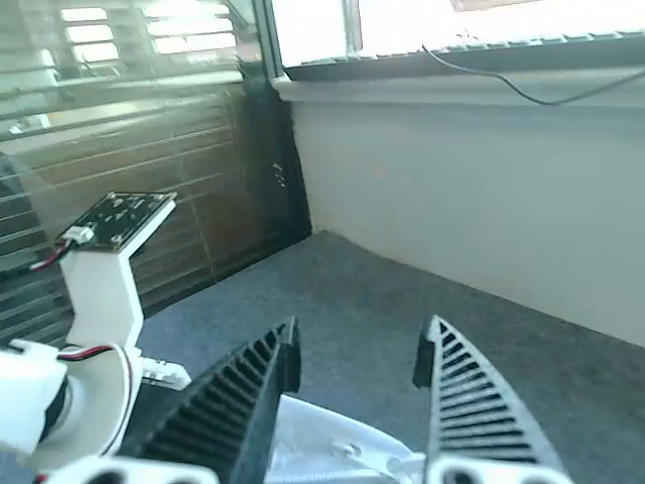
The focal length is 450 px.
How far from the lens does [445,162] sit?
0.540 meters

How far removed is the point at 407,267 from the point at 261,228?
10.49 inches

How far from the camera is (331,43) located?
762mm

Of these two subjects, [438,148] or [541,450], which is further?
[438,148]

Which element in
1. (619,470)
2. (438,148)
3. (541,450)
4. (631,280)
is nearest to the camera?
(541,450)

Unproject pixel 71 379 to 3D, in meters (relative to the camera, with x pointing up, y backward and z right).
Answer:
(-0.053, -0.176, -0.102)

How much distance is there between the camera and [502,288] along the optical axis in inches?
21.82

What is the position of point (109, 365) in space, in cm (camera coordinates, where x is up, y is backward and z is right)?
(-4.8, -17.8, -8.8)

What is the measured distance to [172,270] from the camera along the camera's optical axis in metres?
0.703

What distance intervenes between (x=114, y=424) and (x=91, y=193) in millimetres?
523

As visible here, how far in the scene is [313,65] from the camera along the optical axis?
23.30 inches

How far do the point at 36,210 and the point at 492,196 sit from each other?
560 mm

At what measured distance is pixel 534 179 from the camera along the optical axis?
46.5 centimetres

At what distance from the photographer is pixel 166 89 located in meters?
0.634

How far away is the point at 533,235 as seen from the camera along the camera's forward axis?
0.493 m

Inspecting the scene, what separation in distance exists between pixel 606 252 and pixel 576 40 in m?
0.200

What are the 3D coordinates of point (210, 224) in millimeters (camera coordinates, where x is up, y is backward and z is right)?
(29, -720, -198)

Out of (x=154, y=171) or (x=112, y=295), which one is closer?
(x=112, y=295)

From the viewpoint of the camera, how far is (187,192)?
68.6 centimetres

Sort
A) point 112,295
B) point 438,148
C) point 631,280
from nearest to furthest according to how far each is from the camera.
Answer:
point 112,295 < point 631,280 < point 438,148

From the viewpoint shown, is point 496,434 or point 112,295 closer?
point 496,434

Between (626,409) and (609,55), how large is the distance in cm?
29.3

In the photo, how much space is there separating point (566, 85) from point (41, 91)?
1.888 ft
